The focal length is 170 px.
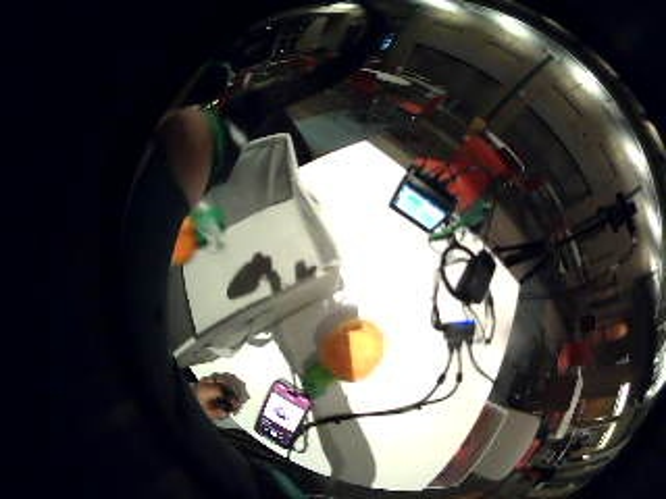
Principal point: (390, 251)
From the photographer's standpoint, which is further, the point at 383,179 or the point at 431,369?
the point at 383,179

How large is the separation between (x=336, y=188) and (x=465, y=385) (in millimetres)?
549

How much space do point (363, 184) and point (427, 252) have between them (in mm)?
222

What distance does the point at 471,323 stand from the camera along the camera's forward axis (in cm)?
32.6

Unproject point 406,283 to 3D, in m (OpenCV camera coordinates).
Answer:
(0.032, 0.063, 0.331)

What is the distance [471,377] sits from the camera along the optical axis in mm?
300

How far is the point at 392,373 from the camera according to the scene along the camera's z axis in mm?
257

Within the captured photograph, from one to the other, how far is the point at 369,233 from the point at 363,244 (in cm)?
2.7

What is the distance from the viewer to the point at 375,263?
0.33 m

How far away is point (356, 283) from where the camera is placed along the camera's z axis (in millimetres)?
298

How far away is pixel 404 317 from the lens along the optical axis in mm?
304

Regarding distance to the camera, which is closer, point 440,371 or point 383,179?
point 440,371

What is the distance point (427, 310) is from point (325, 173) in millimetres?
387

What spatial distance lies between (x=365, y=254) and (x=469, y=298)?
0.790ft

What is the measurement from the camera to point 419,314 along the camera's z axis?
0.32 m

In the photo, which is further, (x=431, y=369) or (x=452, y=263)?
(x=452, y=263)

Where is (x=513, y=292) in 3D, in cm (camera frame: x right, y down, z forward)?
(38.0, 12.6, 43.1)

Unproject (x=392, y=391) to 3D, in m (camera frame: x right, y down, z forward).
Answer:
(0.003, 0.257, 0.242)

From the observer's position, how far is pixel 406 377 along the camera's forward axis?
26.1cm

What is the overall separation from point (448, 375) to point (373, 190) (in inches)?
17.95

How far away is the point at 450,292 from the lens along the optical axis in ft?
1.15
